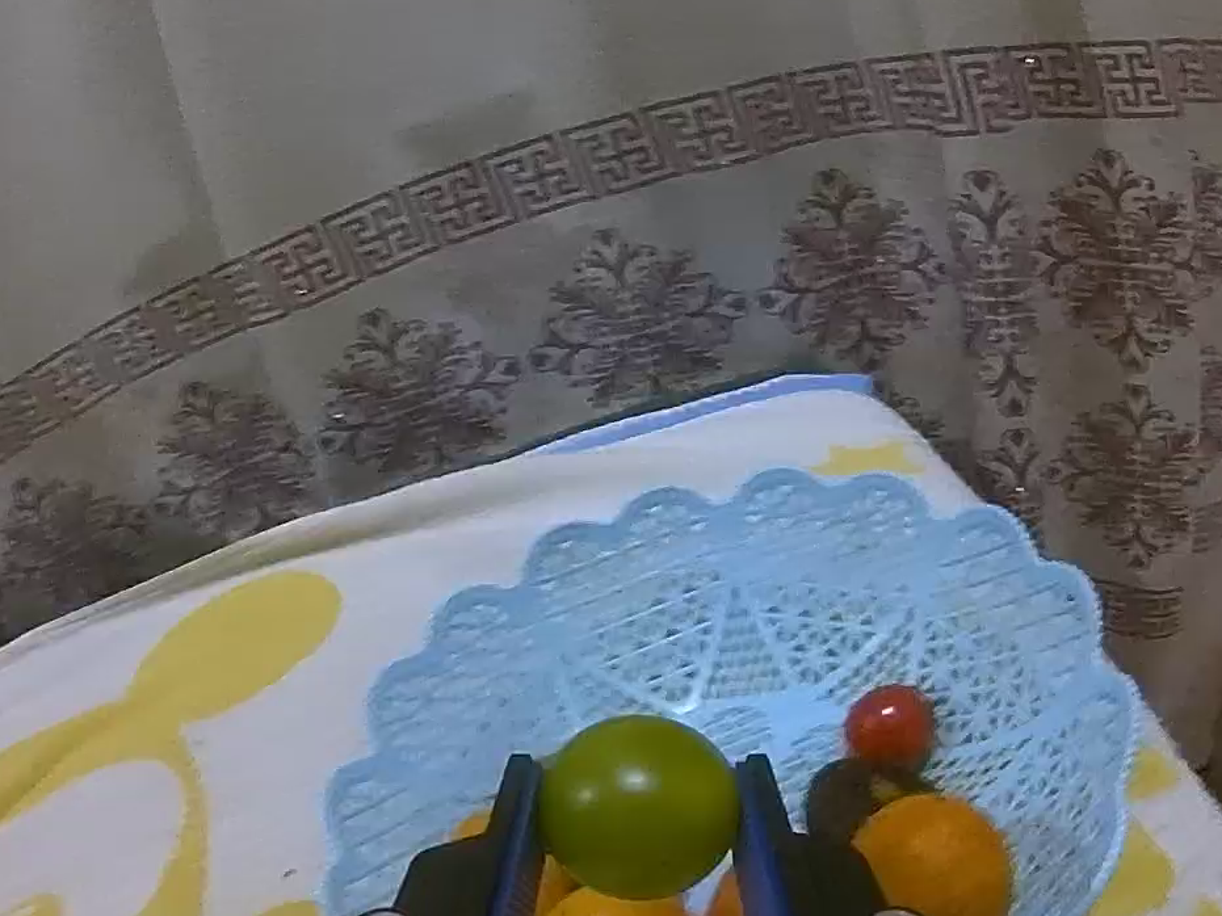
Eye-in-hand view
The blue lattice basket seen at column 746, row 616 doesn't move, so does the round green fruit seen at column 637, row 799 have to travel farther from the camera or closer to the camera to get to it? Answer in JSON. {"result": "farther"}
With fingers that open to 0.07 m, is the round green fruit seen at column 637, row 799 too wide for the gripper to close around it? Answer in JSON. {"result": false}
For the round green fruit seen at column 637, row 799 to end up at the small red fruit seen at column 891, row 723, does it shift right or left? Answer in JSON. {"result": "right"}
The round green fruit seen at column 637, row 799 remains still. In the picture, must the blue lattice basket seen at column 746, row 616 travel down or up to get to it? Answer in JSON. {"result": "down"}
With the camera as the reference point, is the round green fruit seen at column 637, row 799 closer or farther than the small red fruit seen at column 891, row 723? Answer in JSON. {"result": "closer"}
